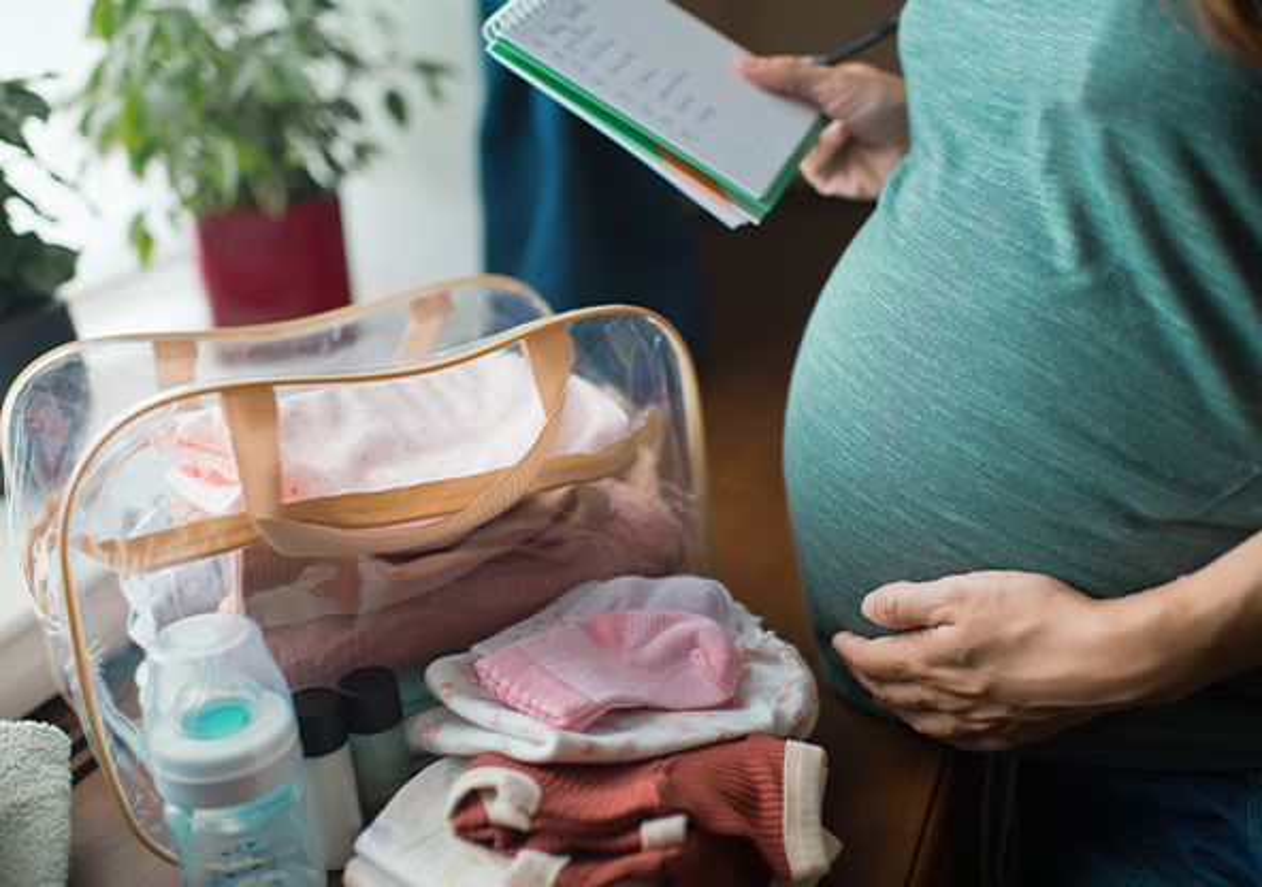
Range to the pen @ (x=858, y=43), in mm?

1116 millimeters

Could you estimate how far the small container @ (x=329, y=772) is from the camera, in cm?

85.7 centimeters

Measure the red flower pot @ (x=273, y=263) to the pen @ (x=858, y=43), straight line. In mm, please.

531 millimeters

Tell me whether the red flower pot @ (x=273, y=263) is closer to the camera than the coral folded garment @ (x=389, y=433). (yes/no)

no

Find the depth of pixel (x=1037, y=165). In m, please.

0.871 meters

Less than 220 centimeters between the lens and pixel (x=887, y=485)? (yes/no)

yes

